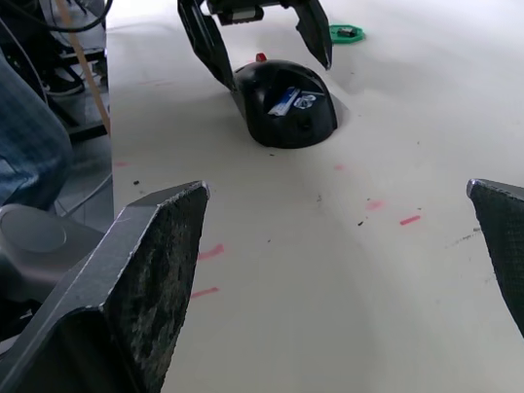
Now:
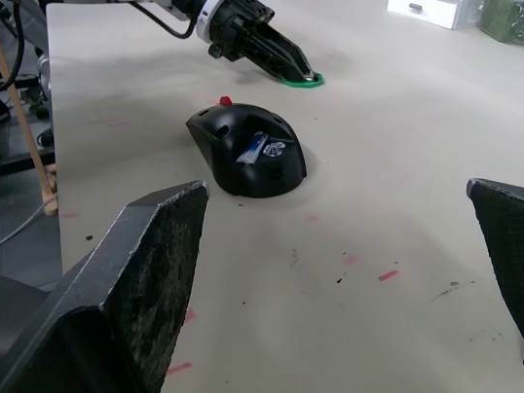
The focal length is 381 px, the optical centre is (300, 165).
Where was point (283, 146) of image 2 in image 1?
[314, 99]
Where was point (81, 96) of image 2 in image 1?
[132, 61]
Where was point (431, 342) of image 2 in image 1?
[445, 282]
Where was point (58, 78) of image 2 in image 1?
[113, 48]
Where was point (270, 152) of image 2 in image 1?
[301, 104]
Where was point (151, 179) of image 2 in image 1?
[192, 133]
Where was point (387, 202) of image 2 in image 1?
[416, 153]
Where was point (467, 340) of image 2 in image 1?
[481, 282]
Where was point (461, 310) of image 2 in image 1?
[479, 254]
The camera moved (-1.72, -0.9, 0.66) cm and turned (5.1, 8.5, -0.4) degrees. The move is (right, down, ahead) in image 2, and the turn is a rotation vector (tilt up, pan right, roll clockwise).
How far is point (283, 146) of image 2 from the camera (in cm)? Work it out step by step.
In image 1: (314, 99)
Lens distortion: small
Corrected for the turn = (314, 99) rotated by (-5.1, -8.5, 0.4) degrees = (258, 133)
Shift in x = 258 - 283 = -25 px
Pixels from centre = 258 - 300 = -42 px
Depth = (focal length * move right - pixels from centre * move ahead) / shift = (381 * (-1.72) - (-42) * 0.66) / (-25) = (-655.32 - (-27.72)) / (-25) = -627.6 / (-25) = 25.1 cm
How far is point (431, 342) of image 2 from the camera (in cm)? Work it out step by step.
In image 1: (445, 282)
Lens distortion: small
Corrected for the turn = (445, 282) rotated by (-5.1, -8.5, 0.4) degrees = (386, 315)
Shift in x = 386 - 431 = -45 px
Pixels from centre = 386 - 300 = 86 px
Depth = (focal length * move right - pixels from centre * move ahead) / shift = (381 * (-1.72) - 86 * 0.66) / (-45) = (-655.32 - 56.76) / (-45) = -712.08 / (-45) = 15.8 cm
